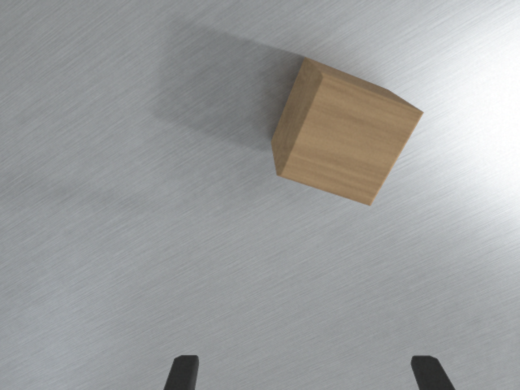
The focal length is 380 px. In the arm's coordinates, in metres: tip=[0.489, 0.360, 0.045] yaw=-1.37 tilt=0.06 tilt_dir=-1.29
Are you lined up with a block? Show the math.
Block: at (340, 132)
Where the gripper would land: (284, 237)
Gap right in the picture ≈ 0.013 m
Gap up in the picture ≈ 0.059 m
Picture right, in the arm's axes = (cos(yaw), sin(yaw)) = (cos(-1.37), sin(-1.37)) = (0.199, -0.980)
Picture up, in the arm's axes = (-sin(yaw), cos(yaw)) = (0.980, 0.199)
Move = gap right × picture right + gap up × picture up = 0.013 × (0.199, -0.980) + 0.059 × (0.980, 0.199) = (0.060, -0.001) m
New position = tip + move = (0.489, 0.360) + (0.060, -0.001) = (0.549, 0.359) m
Length of the move = √(0.060² + (-0.001)²) = 0.060 m
Lined up (within 0.02 m)? 0.060 ≥ 0.02, so no
